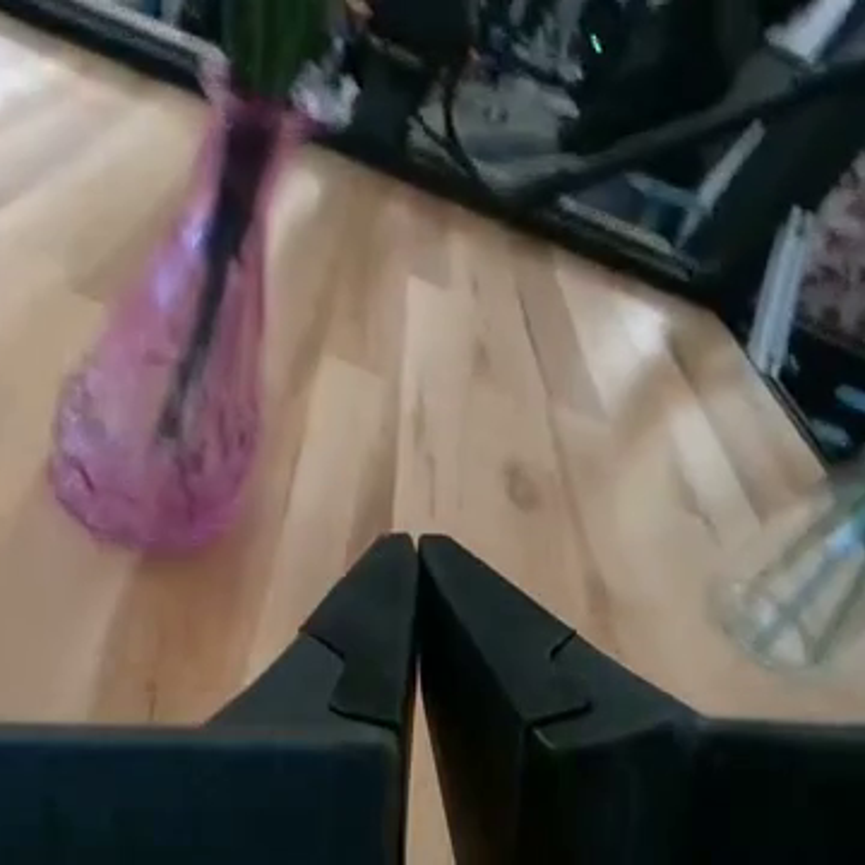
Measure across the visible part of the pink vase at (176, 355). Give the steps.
Physical size ≈ 14.3 cm
Edge pixels: (125, 544), (247, 99)
Apparent size = sqrt((247 - 125)^2 + (544 - 99)^2) = 461 px
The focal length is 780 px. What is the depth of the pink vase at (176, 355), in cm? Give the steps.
Distance = focal length * physical size / apparent size = 780 * 14.3 / 461 = 24.2 cm
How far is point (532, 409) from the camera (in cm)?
44.4
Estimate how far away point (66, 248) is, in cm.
39.1
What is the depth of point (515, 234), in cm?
69.6
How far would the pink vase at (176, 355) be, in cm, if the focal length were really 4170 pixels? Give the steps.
Distance = focal length * physical size / apparent size = 4170 * 14.3 / 461 = 129.4 cm
